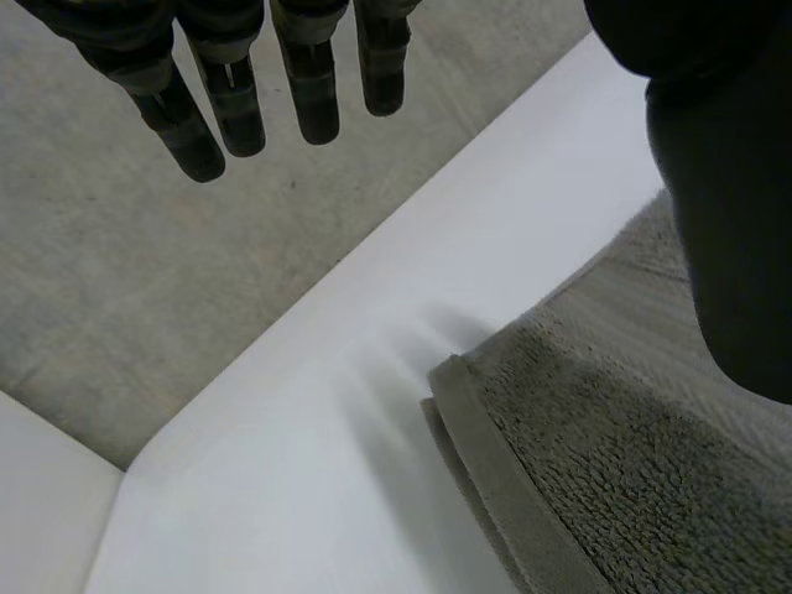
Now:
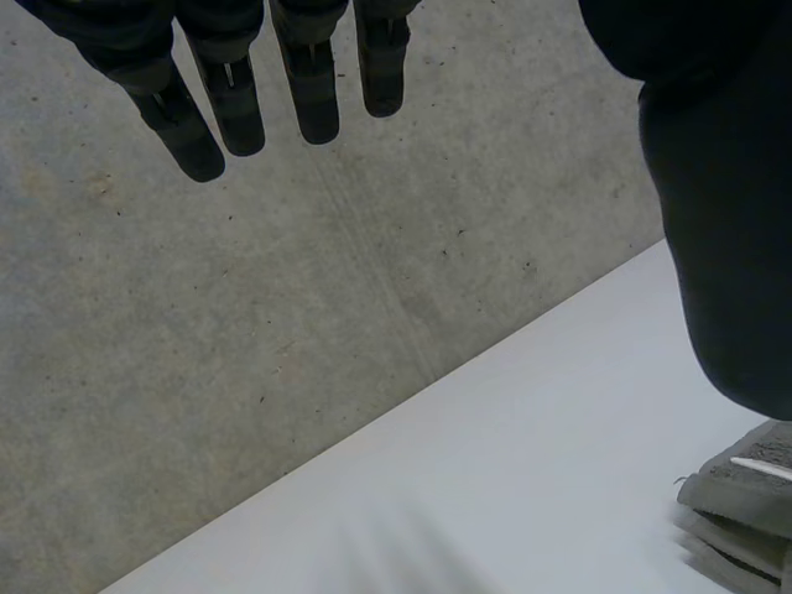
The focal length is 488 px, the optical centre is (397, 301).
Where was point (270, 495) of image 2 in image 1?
[329, 282]
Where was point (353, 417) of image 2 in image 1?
[397, 189]
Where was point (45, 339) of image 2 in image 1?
[26, 153]
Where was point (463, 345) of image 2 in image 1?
[504, 86]
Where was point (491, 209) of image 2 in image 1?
out of view
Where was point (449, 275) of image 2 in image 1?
out of view
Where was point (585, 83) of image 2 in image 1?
out of view
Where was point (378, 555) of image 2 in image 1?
[481, 275]
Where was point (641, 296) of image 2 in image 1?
out of view
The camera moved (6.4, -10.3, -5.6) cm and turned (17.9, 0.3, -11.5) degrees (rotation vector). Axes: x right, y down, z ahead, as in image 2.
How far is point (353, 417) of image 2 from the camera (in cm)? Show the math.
In image 1: (397, 189)
Lens distortion: small
With the camera's turn undone = (397, 189) rotated by (-17.9, -0.3, 11.5) degrees = (401, 344)
Shift in y = 344 - 417 = -73 px
Pixels from centre = 344 - 301 = 43 px
Depth = (focal length * move down - pixels from centre * move ahead) / shift = (488 * (-10.3) - 43 * (-5.6)) / (-73) = (-5026.4 - (-240.8)) / (-73) = -4785.6 / (-73) = 65.6 cm
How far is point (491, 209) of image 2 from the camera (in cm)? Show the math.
In image 1: out of view, so can't triangulate
Depth: about 70.8 cm
